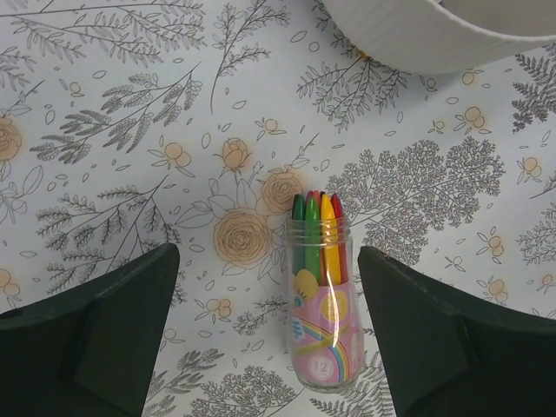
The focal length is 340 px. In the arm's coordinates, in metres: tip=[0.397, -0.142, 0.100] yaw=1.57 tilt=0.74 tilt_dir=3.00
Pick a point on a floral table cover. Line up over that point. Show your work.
Floral table cover: at (162, 121)
Where the gripper would land: (254, 221)
Gap right in the picture ≈ -0.057 m
Gap up in the picture ≈ 0.064 m
Picture right, in the arm's axes = (cos(yaw), sin(yaw)) = (cos(1.57), sin(1.57)) = (0.001, 1.000)
Picture up, in the arm's axes = (-sin(yaw), cos(yaw)) = (-1.000, 0.001)
Move = gap right × picture right + gap up × picture up = -0.057 × (0.001, 1.000) + 0.064 × (-1.000, 0.001) = (-0.064, -0.057) m
Goal = tip + move = (0.397, -0.142) + (-0.064, -0.057) = (0.333, -0.199) m
Distance to move = √((-0.064)² + (-0.057)²) = 0.086 m
Lined up already (within 0.02 m)? 0.086 ≥ 0.02, so no
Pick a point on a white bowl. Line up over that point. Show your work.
White bowl: at (412, 35)
Where the gripper would land: (254, 221)
Gap right in the picture ≈ 0.064 m
Gap up in the picture ≈ 0.095 m
Picture right, in the arm's axes = (cos(yaw), sin(yaw)) = (cos(1.57), sin(1.57)) = (0.001, 1.000)
Picture up, in the arm's axes = (-sin(yaw), cos(yaw)) = (-1.000, 0.001)
Move = gap right × picture right + gap up × picture up = 0.064 × (0.001, 1.000) + 0.095 × (-1.000, 0.001) = (-0.095, 0.064) m
Goal = tip + move = (0.397, -0.142) + (-0.095, 0.064) = (0.302, -0.078) m
Distance to move = √((-0.095)² + 0.064²) = 0.115 m
Lined up already (within 0.02 m)? 0.115 ≥ 0.02, so no
